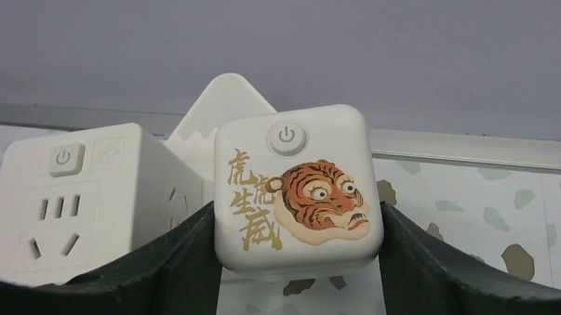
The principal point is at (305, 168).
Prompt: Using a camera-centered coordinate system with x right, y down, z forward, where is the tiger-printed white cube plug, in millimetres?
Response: (-3, 9, 121)

